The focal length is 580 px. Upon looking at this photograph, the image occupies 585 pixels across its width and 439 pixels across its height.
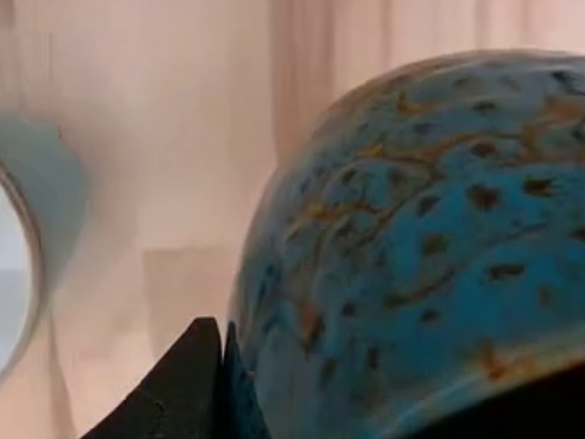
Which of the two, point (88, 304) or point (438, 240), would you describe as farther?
point (88, 304)

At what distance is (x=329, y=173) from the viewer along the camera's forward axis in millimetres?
90

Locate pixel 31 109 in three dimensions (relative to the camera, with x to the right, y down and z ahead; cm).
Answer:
(-11.7, -5.0, 24.5)

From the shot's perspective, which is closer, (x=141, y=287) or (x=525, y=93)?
(x=525, y=93)

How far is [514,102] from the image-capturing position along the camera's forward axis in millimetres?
86

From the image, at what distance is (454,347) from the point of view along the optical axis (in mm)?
58

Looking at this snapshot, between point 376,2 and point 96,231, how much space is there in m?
0.160

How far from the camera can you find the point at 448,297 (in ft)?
0.205

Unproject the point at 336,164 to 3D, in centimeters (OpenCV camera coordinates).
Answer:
(0.6, -0.8, 9.0)

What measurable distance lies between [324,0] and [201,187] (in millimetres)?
96

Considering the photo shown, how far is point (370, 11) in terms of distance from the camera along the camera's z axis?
0.256 m

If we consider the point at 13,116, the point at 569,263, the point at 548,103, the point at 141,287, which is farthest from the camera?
the point at 141,287

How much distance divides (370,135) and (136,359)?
0.223 metres

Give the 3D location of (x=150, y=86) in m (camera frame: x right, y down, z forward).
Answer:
(-0.063, -0.059, 0.251)

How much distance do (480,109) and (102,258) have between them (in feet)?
0.708

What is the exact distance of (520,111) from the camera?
84 millimetres

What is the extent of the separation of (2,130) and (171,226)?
8.8 centimetres

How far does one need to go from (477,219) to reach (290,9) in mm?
204

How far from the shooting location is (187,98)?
0.835 feet

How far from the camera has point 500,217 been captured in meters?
0.068

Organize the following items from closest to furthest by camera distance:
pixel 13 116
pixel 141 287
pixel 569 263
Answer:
1. pixel 569 263
2. pixel 13 116
3. pixel 141 287

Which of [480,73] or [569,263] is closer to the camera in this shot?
[569,263]

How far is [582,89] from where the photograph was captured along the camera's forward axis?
0.087 metres
